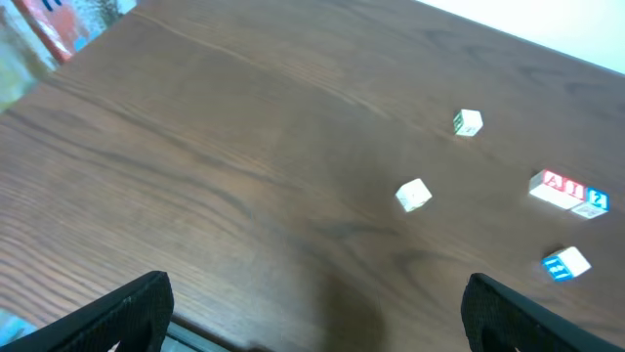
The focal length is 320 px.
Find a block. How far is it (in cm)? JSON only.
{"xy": [564, 264], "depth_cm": 39.4}
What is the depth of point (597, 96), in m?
0.595
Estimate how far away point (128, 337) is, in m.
0.077
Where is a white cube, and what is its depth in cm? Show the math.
Pixel: (413, 195)
Edges: (401, 202), (425, 187)
Size in pixels = √((425 − 401)² + (202 − 187)²) = 28 px
Physical size ≈ 3.7 cm
Distance = focal length × physical size ÷ size in pixels = 320 × 3.7 ÷ 28 = 42.3 cm
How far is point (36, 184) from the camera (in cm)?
40.0
